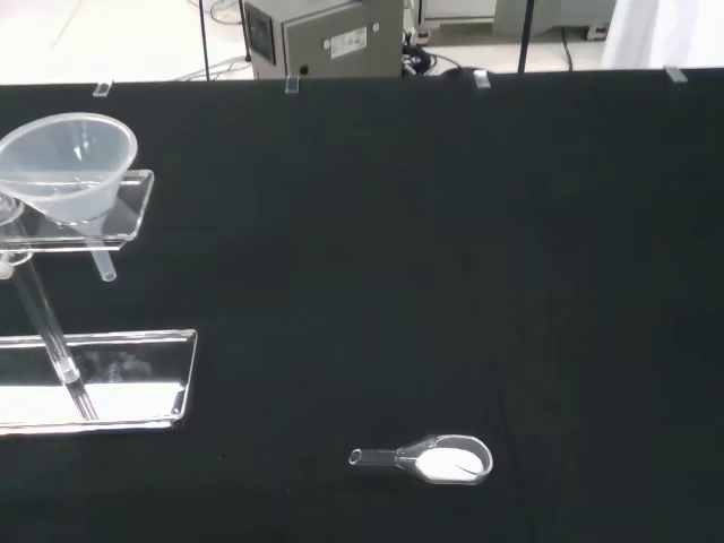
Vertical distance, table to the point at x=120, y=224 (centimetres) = 18.3
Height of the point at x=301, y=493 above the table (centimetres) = 0.0
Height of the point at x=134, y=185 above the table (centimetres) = 18.4
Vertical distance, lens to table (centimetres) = 46.3
